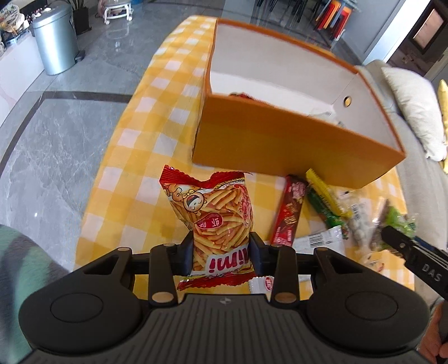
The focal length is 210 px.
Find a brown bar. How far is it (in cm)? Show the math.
Location: (290, 213)
Opposite edges: (278, 208), (300, 214)
Size in pixels = √((300 - 278)² + (214 - 208)²) = 23 px
Physical size ≈ 2.8 cm
Depth = focal length · physical size / size in pixels = 210 · 2.8 / 23 = 25.6 cm
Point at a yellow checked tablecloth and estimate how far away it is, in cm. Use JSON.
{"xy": [134, 157], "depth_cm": 24.4}
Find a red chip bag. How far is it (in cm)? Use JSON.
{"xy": [216, 216], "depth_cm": 13.3}
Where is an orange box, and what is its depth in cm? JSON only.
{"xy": [294, 146], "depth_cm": 21.5}
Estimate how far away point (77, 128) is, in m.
0.670
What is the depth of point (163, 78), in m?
0.315
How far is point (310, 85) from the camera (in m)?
0.358
